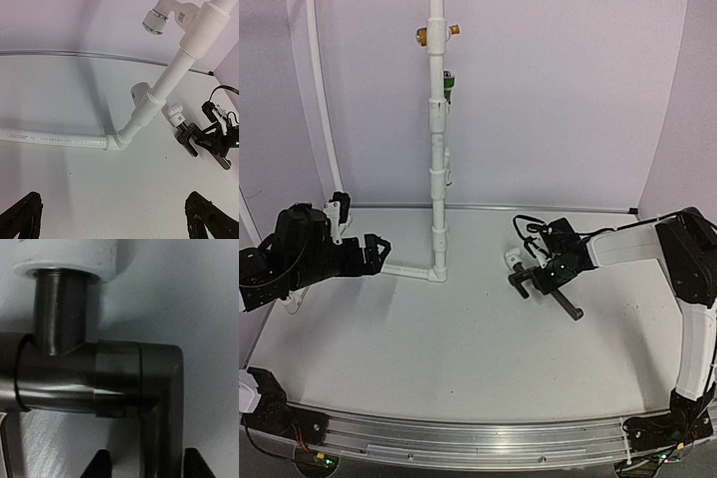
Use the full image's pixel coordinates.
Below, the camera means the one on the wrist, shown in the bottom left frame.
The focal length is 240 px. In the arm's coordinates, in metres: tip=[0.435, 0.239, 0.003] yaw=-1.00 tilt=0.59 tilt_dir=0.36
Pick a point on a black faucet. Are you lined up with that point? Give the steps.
Black faucet: at (69, 379)
Going straight down, the gripper lands at: (153, 457)
Error right in the picture ≈ -0.028 m
Error up in the picture ≈ 0.036 m
Picture right, in the arm's axes = (cos(yaw), sin(yaw)) = (cos(-1.00), sin(-1.00)) = (0.540, -0.841)
Picture up, in the arm's axes = (-sin(yaw), cos(yaw)) = (0.841, 0.540)
Move = error right × picture right + error up × picture up = -0.028 × (0.540, -0.841) + 0.036 × (0.841, 0.540) = (0.015, 0.043) m
New position = tip + move = (0.435, 0.239) + (0.015, 0.043) = (0.450, 0.282) m
Length of the move = √(0.015² + 0.043²) = 0.046 m
Lined up (within 0.02 m)? 0.046 ≥ 0.02, so no
